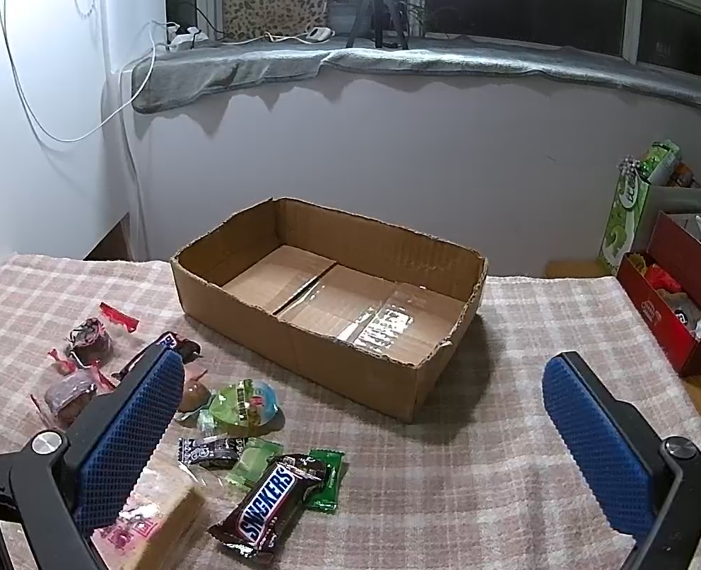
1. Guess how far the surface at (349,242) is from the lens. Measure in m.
0.47m
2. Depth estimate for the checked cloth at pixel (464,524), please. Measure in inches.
10in
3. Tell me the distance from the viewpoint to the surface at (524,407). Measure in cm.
32cm
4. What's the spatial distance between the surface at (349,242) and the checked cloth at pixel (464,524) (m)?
0.31m
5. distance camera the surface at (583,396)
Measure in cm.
9cm
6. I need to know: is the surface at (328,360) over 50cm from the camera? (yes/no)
no
